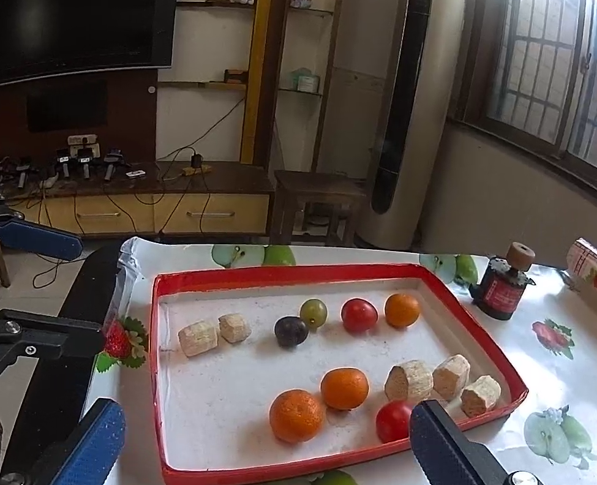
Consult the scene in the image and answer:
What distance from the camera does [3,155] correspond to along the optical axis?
174.7 cm

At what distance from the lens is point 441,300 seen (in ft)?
1.288

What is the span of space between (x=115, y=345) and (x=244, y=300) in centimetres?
13.5

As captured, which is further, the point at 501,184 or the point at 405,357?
the point at 501,184

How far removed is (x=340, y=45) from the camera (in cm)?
190.3

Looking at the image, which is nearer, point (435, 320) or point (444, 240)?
point (435, 320)

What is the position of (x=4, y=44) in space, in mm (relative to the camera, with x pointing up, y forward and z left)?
(1186, 1388, 1546)

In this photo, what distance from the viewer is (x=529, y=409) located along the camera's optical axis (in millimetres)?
283

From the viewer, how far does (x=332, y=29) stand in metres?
1.782

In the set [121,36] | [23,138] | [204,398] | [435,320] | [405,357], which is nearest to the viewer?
[204,398]

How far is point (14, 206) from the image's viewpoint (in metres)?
1.491

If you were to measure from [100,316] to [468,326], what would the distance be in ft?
1.163

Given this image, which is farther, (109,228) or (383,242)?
(383,242)

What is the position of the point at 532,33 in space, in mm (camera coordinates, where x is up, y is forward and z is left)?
(1229, 1585, -1328)

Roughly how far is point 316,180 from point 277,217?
0.257 meters

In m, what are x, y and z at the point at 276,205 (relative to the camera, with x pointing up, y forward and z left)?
(0.175, 1.773, 0.102)

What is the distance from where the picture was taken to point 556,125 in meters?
1.521

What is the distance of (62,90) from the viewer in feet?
5.556

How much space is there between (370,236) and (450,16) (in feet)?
4.425

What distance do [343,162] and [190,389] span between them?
210.6cm

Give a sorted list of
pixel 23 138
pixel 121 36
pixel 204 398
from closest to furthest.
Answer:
1. pixel 204 398
2. pixel 121 36
3. pixel 23 138

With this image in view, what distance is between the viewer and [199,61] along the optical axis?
6.137 ft

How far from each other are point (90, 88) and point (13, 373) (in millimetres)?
1535
